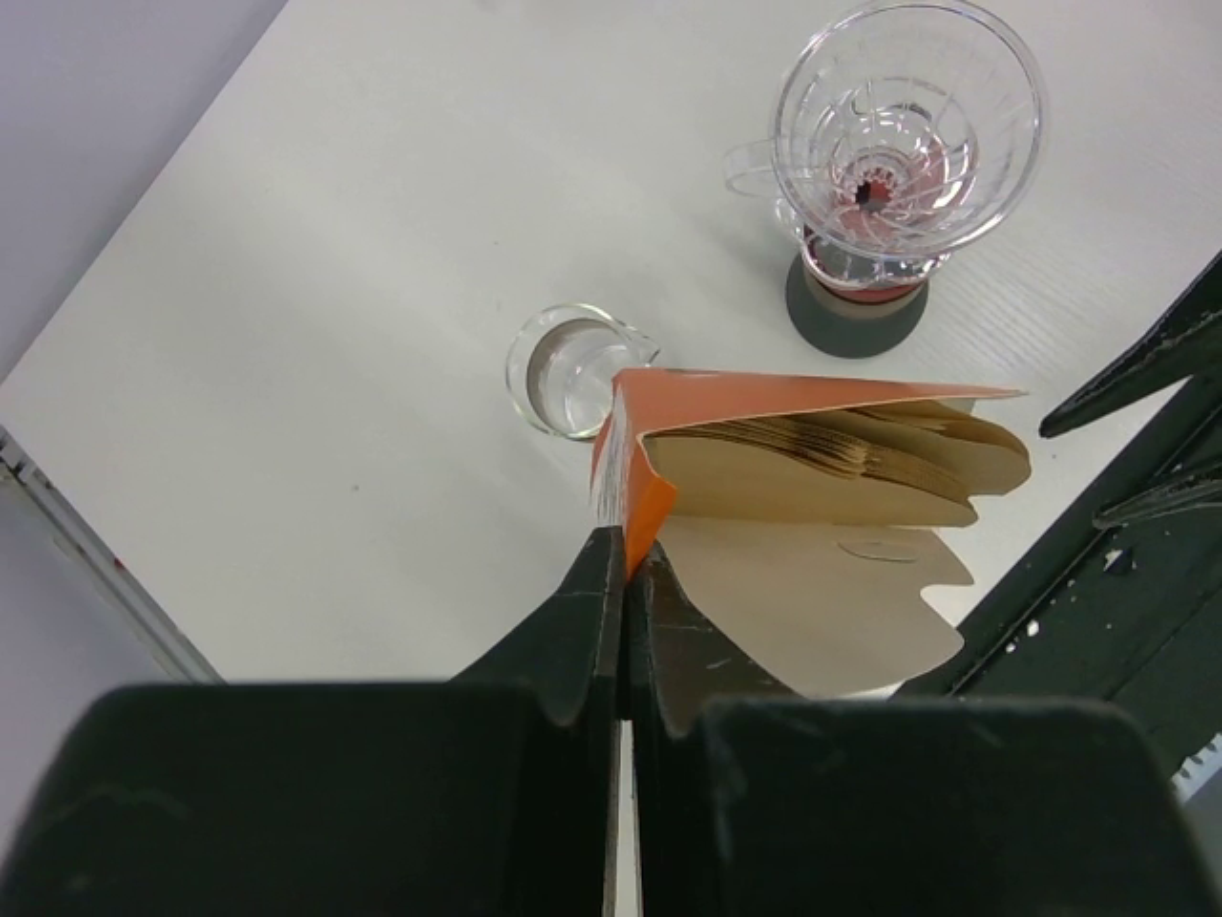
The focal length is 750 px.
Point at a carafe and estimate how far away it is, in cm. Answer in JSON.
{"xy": [569, 373], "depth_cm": 46.1}
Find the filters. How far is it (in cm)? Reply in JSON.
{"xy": [841, 469], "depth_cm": 20.9}
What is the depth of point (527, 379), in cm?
43.1
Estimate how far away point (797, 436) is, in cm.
20.1
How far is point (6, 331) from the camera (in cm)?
62.9
